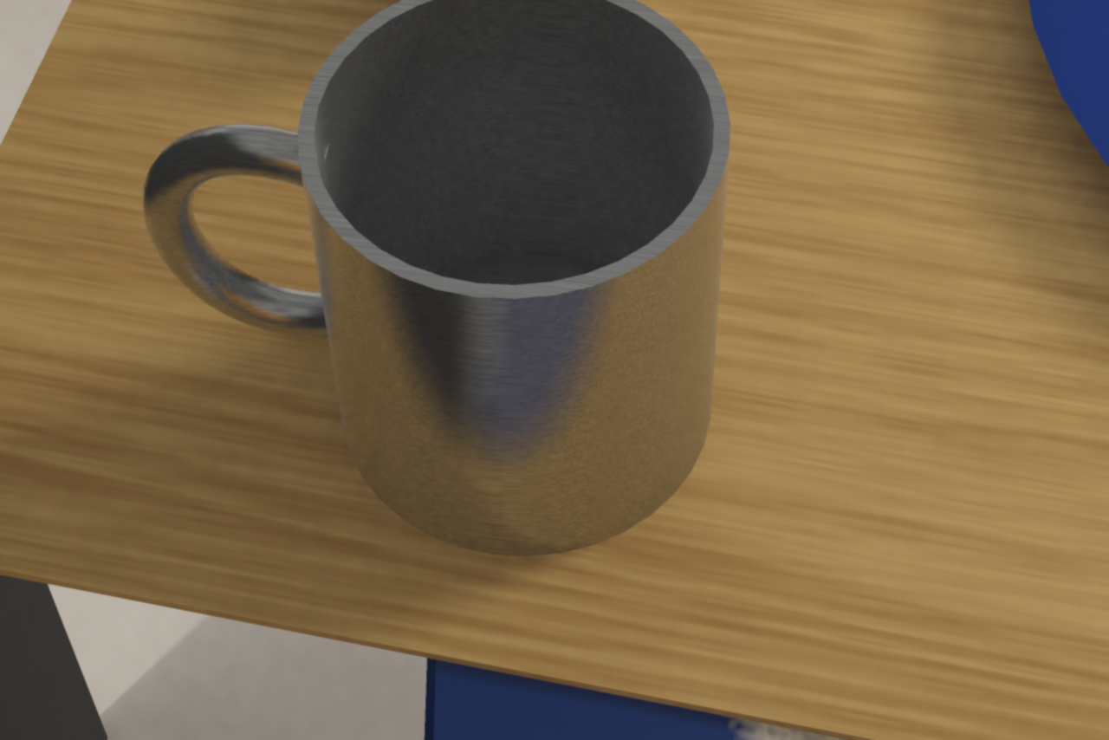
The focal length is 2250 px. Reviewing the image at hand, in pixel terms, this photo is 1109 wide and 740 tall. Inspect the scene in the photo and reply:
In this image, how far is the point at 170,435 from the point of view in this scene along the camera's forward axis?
47.7 cm

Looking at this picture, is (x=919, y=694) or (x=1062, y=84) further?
(x=1062, y=84)

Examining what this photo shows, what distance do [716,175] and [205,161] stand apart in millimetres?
98

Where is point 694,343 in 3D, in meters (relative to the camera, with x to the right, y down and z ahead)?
(0.027, -0.005, 0.431)

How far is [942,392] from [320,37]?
17.6cm

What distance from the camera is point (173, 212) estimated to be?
442 millimetres

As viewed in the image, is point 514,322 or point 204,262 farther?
point 204,262

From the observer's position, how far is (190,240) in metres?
0.45

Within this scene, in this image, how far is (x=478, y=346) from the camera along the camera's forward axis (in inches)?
15.78

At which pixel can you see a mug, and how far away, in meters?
(495, 197), 0.484 meters

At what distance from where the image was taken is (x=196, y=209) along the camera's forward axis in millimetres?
514

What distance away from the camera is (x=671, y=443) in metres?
0.45

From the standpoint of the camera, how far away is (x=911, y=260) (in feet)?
1.65

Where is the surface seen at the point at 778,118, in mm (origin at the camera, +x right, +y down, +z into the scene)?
(53, -59, 527)

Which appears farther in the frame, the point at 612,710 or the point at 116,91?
the point at 116,91

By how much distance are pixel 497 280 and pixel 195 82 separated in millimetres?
97

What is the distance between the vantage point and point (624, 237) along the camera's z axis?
48.5cm

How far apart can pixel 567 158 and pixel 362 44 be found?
63mm
